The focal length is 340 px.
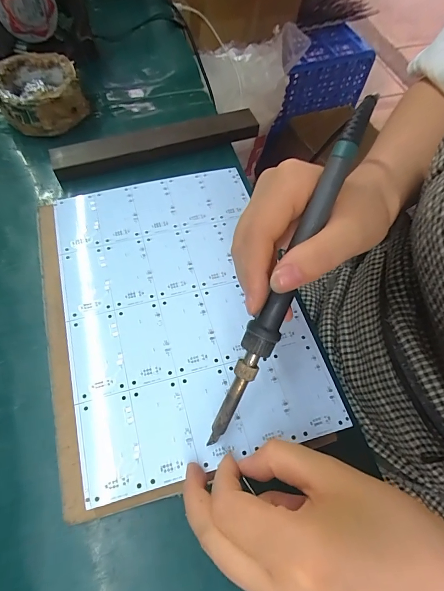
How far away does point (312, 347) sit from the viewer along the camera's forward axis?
241 millimetres

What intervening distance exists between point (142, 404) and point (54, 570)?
10.2cm

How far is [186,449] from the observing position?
8.05 inches

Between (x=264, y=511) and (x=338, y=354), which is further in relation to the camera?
(x=338, y=354)

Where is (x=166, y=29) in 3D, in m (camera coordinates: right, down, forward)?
(-0.075, -0.351, 0.465)

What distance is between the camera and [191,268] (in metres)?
0.27

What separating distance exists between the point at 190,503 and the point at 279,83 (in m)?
0.80

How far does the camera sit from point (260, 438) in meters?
0.21

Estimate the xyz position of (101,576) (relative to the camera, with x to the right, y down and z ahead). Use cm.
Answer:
(-6.9, 16.1, 18.8)

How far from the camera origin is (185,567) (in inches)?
7.64

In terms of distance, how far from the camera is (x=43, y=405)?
0.761ft

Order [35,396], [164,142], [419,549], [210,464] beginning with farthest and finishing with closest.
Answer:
[164,142] > [35,396] > [210,464] > [419,549]

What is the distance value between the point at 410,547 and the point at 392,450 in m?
0.21

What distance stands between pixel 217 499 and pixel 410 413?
0.21 meters

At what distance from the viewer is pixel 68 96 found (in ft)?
1.14

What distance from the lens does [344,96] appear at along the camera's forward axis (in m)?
1.14

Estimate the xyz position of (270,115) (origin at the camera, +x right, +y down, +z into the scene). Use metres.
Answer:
(0.109, -0.411, 0.804)

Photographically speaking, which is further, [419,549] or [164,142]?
[164,142]

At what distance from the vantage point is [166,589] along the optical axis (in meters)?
0.19

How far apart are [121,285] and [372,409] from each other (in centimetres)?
25.7

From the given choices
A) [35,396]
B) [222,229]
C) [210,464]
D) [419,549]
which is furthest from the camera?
[222,229]

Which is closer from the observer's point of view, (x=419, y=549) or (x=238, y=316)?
(x=419, y=549)

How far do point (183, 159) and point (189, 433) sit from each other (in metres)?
0.27
